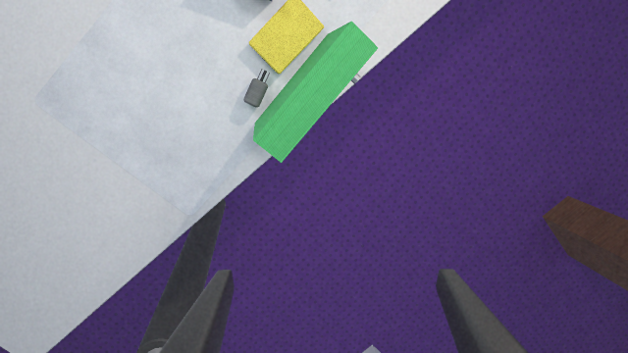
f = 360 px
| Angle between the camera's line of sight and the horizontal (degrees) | 72° |
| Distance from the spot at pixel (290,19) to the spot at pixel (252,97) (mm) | 129 mm |
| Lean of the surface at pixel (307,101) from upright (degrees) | 90° |
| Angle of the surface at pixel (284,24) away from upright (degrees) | 90° |
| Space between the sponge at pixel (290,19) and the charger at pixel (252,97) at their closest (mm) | 8 mm |
